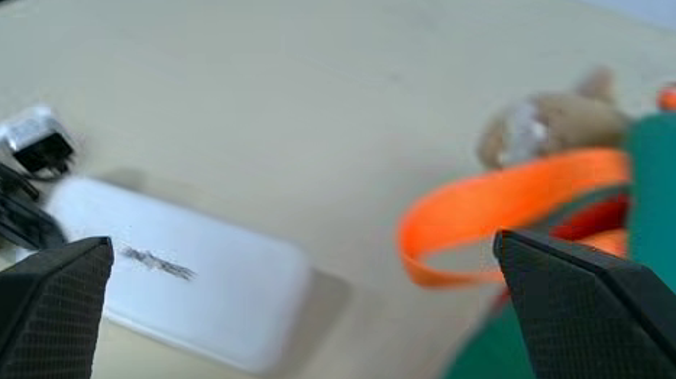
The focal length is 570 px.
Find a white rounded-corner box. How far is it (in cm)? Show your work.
Location: (178, 281)
Endpoints: (147, 334), (189, 210)
Size in pixels = √((189 - 147)² + (334 - 210)²) = 131 px
Physical size ≈ 8.2 cm
Depth = focal length × physical size / size in pixels = 570 × 8.2 / 131 = 35.7 cm
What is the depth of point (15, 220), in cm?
38.6
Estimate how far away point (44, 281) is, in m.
0.07
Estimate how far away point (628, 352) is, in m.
0.07
